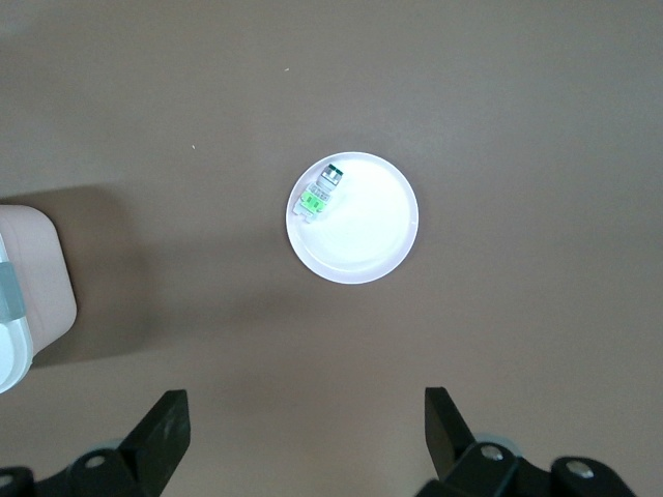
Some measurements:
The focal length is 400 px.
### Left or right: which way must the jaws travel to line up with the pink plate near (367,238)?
Confirmed: right.

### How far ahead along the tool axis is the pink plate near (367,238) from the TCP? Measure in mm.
About 420 millimeters, forward only.

